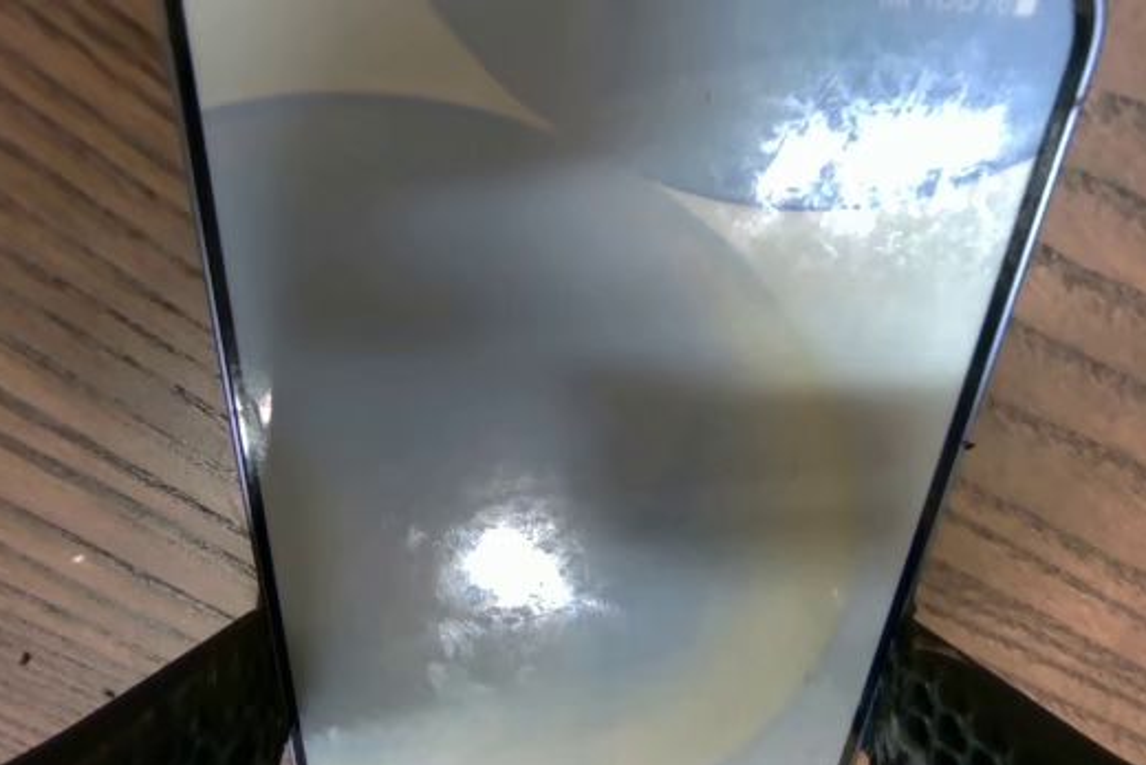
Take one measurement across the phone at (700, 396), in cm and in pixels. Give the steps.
True size ≈ 8.1 cm
Edges: (230, 396), (979, 396)
Apparent size = 979 − 230 = 749 px
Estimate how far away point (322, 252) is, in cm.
6.9
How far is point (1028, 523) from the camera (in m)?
0.089
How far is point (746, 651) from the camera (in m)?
0.088
